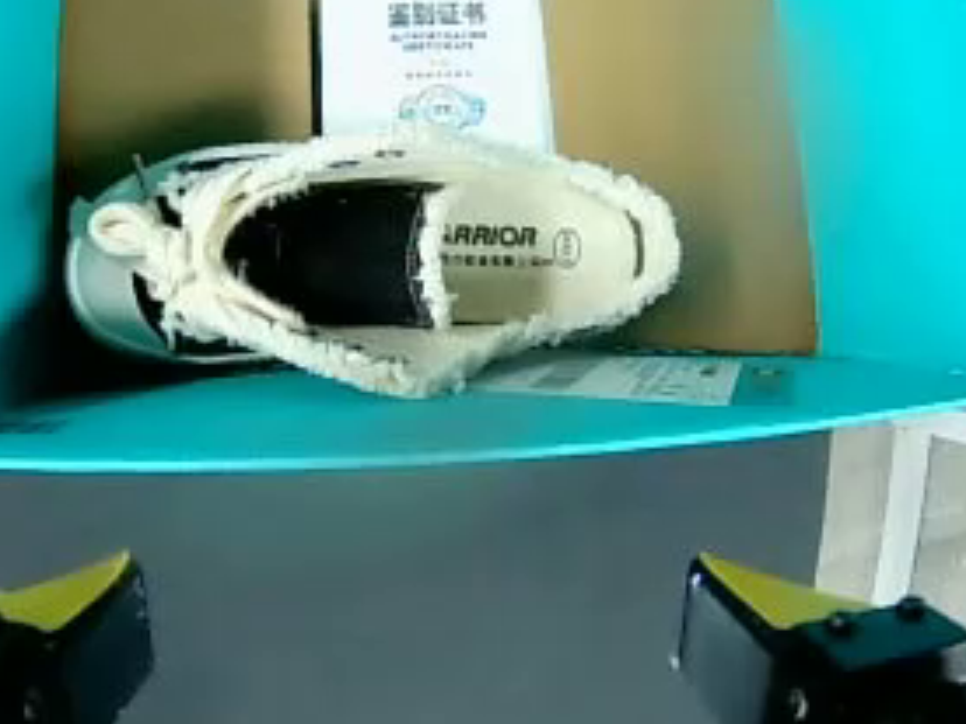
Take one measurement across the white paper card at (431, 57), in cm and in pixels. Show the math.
Real size ≈ 11.2 cm
Opposite edges: (316, 57), (544, 57)
Apparent size = 544 − 316 = 228 px
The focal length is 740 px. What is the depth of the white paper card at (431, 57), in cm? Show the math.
Depth = focal length × real size / apparent size = 740 × 11.2 / 228 = 36.4 cm
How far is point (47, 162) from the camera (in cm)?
32.9
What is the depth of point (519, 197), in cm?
30.4
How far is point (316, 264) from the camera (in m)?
0.272
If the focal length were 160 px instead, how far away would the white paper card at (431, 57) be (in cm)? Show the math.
Depth = focal length × real size / apparent size = 160 × 11.2 / 228 = 7.9 cm
